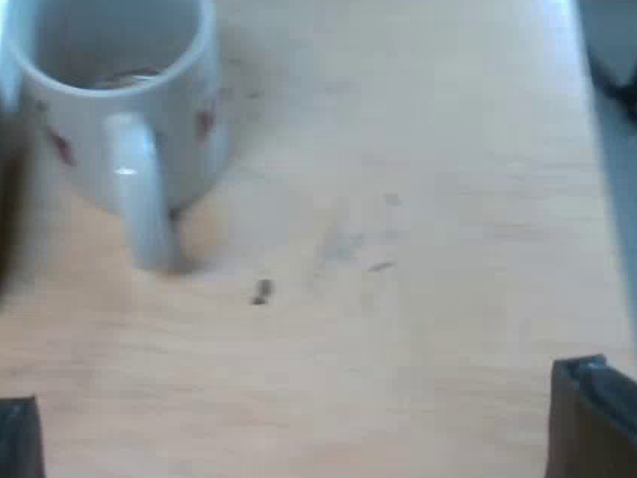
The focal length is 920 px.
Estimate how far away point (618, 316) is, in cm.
41.0
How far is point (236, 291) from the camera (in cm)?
41.4
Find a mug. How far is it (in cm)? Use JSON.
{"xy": [115, 31], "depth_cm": 41.6}
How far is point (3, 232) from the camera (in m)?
0.427
